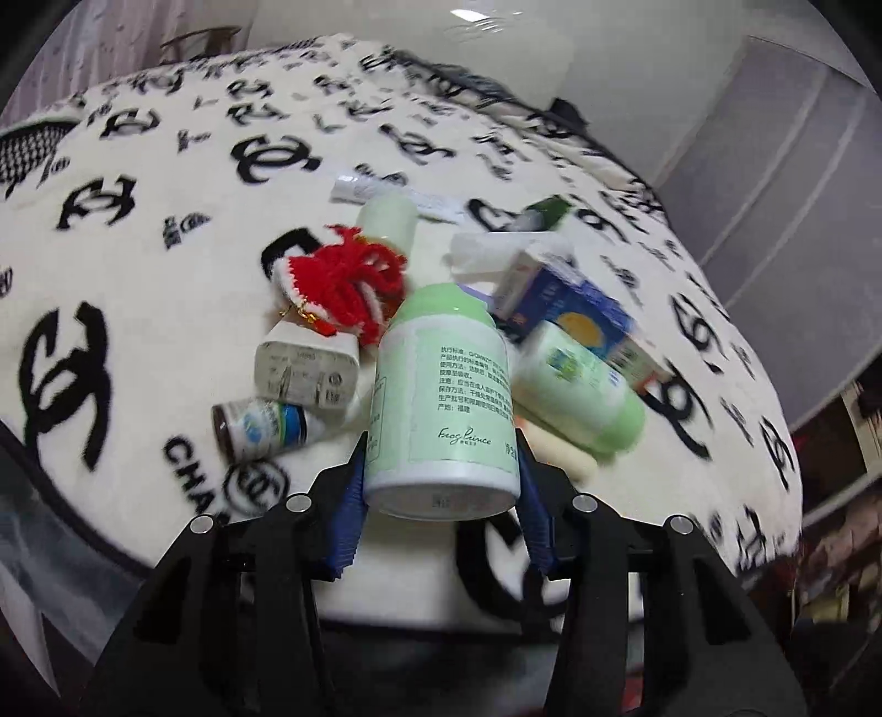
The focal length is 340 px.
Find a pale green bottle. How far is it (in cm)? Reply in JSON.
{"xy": [441, 397], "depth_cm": 9.4}
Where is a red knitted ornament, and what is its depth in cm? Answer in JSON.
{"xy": [348, 287], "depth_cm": 14.7}
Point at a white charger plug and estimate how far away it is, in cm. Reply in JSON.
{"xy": [306, 370], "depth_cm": 11.8}
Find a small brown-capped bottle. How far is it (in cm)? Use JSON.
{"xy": [265, 428], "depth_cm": 11.2}
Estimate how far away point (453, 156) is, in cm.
37.9
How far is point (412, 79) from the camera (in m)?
0.673
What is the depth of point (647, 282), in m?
0.353
